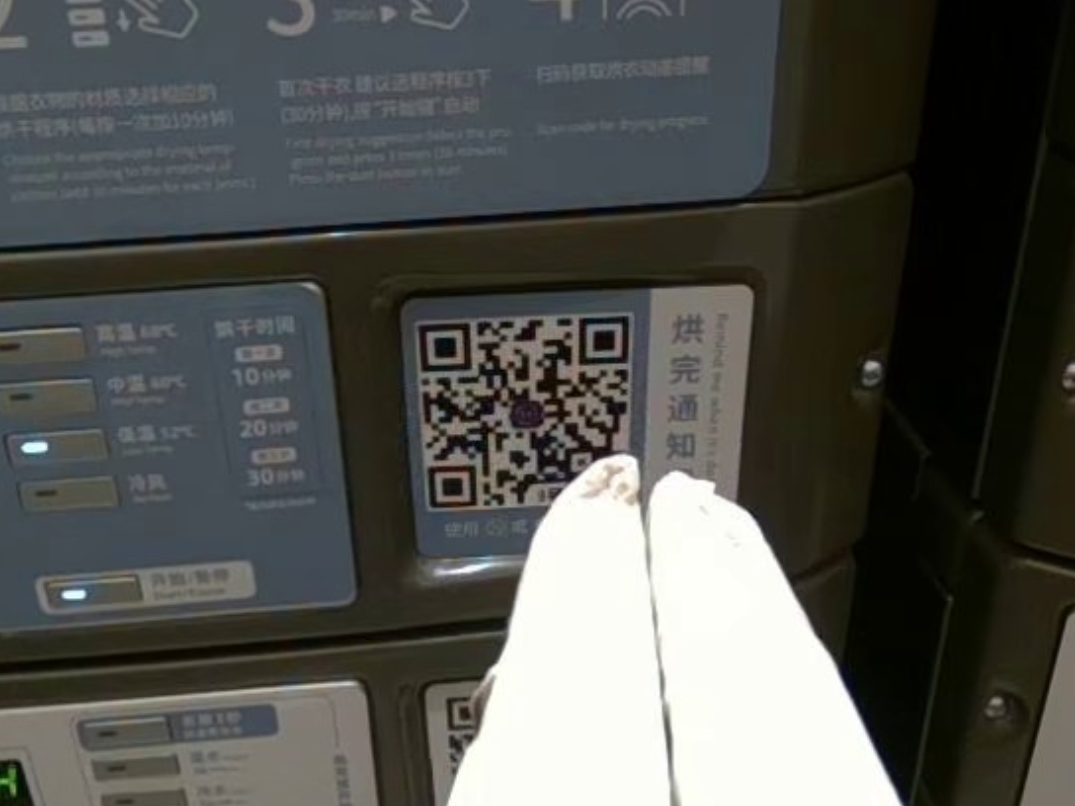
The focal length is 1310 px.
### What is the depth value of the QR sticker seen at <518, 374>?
Approx. 0.375 m.

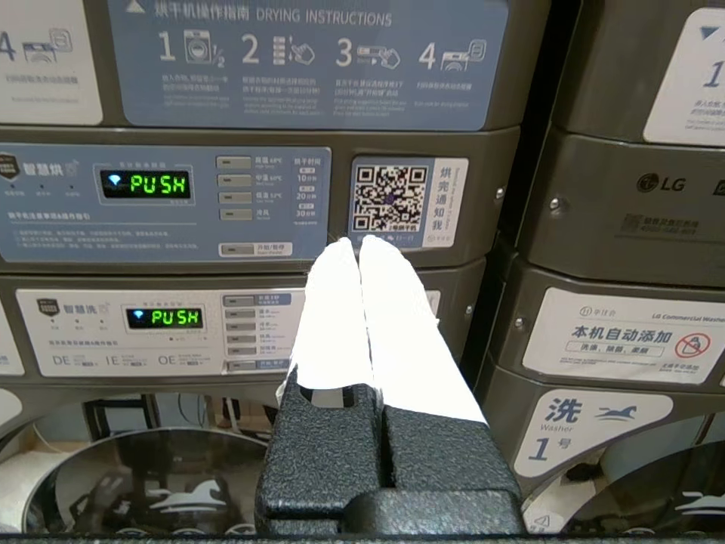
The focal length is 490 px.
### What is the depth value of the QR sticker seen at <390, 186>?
Approx. 0.423 m.

